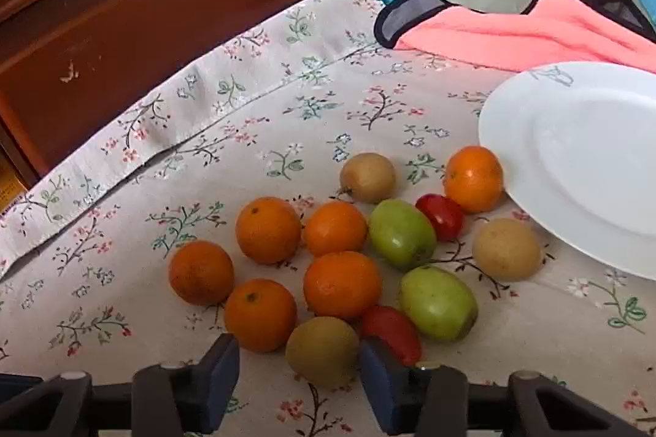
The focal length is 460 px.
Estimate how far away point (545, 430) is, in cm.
6.3
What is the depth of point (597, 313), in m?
0.16
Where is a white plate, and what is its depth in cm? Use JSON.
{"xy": [622, 161], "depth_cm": 21.5}
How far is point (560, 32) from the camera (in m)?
0.28
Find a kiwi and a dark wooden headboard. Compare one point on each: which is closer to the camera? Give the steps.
Kiwi: at (366, 175), depth: about 22.9 cm
Dark wooden headboard: at (56, 45), depth: about 28.5 cm
Compare the depths: 22.9 < 28.5
Closer to the camera: kiwi
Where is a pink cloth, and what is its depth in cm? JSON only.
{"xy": [561, 28], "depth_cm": 28.3}
